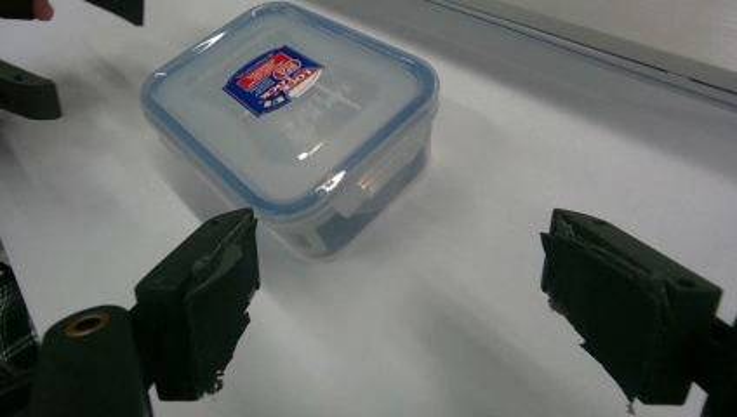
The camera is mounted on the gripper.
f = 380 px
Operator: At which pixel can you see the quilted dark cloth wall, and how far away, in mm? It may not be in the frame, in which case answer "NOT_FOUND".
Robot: NOT_FOUND
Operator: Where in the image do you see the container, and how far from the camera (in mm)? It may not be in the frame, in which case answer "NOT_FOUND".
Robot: column 289, row 122, 150 mm
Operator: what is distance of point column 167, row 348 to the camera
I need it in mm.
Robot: 65
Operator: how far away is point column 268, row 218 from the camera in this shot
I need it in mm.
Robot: 133
